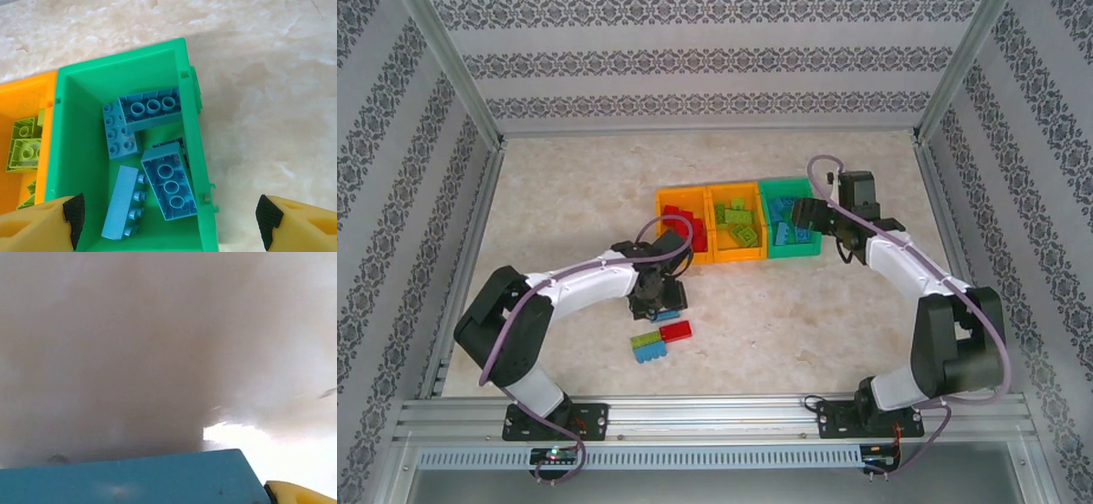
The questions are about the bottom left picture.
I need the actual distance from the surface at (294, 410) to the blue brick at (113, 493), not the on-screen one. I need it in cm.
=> 5.9 cm
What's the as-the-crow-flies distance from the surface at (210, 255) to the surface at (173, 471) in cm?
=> approx 5.1 cm
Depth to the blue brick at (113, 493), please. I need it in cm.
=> 8.5 cm.
